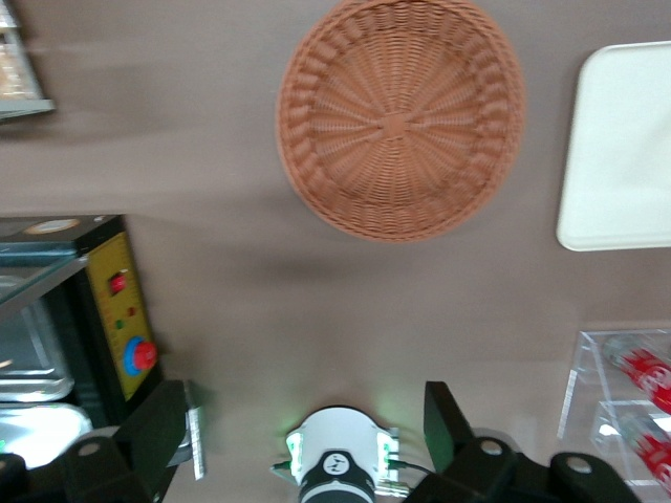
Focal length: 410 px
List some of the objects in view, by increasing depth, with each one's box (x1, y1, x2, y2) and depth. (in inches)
round wicker basket: [277, 0, 524, 242]; 20.4 in
white rectangular tray: [557, 42, 671, 250]; 22.0 in
red-labeled plastic bottle: [603, 335, 671, 414]; 22.3 in
black and yellow machine: [0, 215, 204, 503]; 22.8 in
clear acrylic rack: [558, 329, 671, 503]; 27.1 in

